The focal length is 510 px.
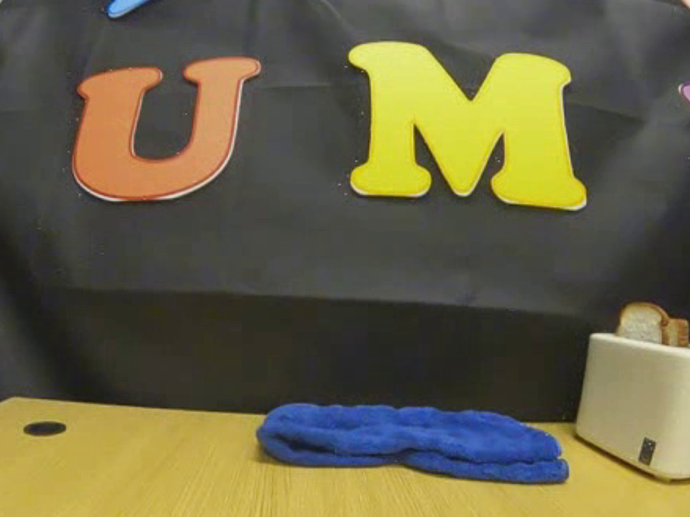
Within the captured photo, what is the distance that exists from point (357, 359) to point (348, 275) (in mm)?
124

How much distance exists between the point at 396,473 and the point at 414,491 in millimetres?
45

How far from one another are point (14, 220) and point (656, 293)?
3.229 ft

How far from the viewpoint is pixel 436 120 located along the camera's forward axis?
0.711 meters

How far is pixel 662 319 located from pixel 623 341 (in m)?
0.060

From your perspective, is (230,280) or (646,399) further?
(230,280)

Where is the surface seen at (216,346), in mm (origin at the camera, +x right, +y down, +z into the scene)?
(-173, 132, 647)

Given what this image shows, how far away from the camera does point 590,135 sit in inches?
27.16

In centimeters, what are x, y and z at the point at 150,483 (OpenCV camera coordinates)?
(-16.5, 21.4, 36.3)

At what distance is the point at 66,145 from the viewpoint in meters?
0.737

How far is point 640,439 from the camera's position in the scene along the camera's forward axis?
0.455 meters

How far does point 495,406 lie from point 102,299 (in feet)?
1.902

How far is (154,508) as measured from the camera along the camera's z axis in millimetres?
313

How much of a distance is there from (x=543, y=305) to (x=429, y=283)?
15.9cm

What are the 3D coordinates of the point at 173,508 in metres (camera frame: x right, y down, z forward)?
(-0.128, 0.212, 0.319)

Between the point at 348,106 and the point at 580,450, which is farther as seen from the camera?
the point at 348,106

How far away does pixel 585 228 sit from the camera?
66.1cm

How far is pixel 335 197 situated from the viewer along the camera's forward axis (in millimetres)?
690

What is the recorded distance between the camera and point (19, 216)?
0.689m

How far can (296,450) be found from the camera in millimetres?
451

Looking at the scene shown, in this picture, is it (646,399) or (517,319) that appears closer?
(646,399)
